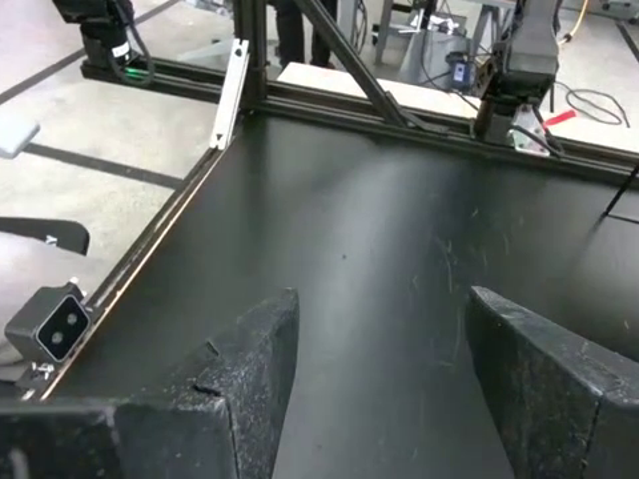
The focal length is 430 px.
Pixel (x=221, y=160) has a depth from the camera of 62.8 cm.
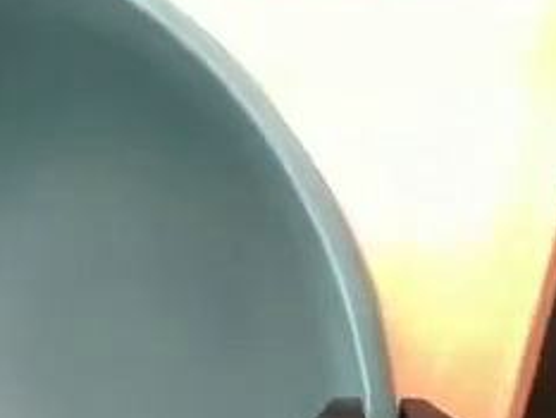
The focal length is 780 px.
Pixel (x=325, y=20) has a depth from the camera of 20.5 cm.
